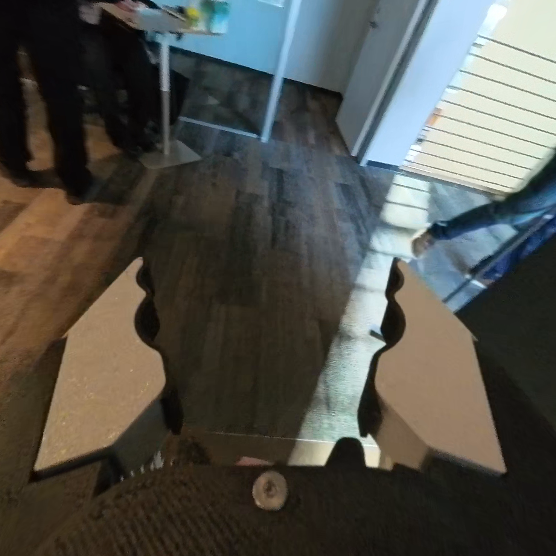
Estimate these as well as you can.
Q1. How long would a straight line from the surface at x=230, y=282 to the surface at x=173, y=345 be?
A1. About 444 millimeters.

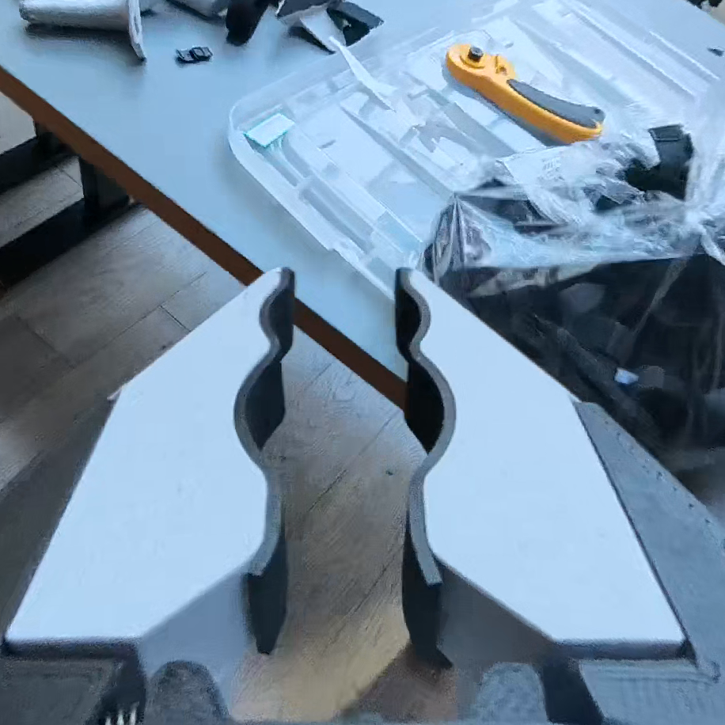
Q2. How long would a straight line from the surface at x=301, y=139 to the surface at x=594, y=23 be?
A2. About 439 millimeters.

